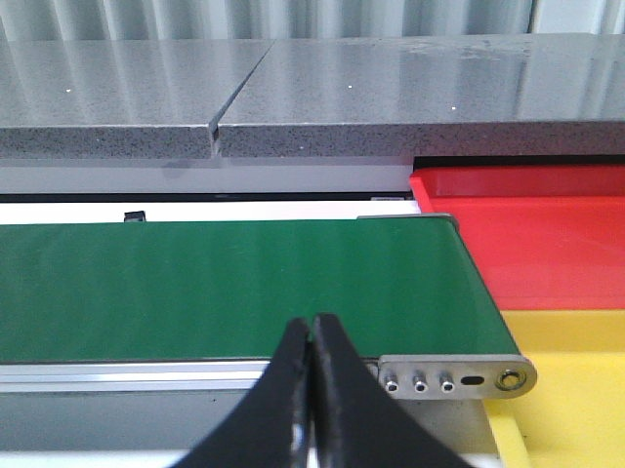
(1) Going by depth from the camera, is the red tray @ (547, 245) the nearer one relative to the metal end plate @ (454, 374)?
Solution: no
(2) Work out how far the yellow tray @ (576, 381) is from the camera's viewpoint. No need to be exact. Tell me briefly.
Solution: Somewhere near 321 mm.
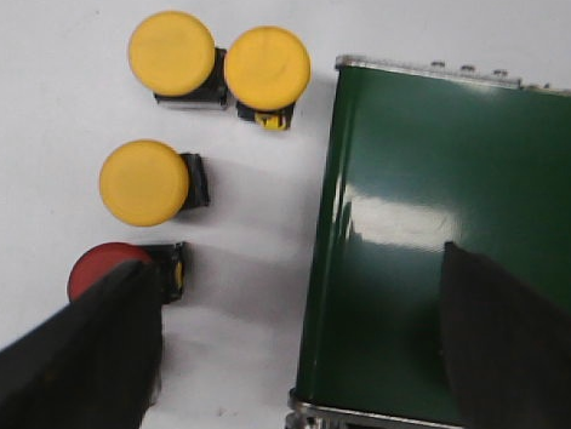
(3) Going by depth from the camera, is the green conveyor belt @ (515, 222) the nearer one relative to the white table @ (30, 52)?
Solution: yes
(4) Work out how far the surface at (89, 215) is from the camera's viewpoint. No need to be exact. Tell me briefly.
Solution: Somewhere near 333 mm.
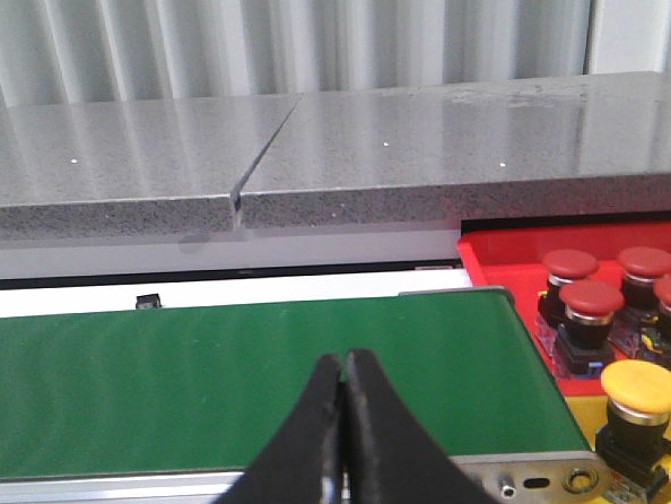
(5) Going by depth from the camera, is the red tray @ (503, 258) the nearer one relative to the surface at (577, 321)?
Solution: no
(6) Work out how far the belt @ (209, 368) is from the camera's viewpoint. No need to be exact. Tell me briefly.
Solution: Somewhere near 330 mm.
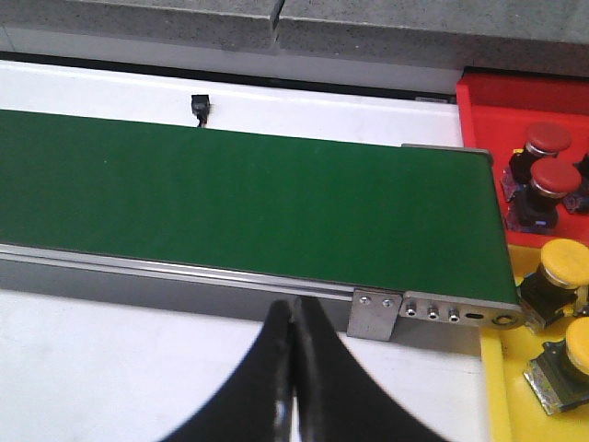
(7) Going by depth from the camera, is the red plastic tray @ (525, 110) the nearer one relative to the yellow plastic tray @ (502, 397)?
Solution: no
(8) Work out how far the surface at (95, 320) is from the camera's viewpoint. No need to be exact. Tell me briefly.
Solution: Somewhere near 373 mm.
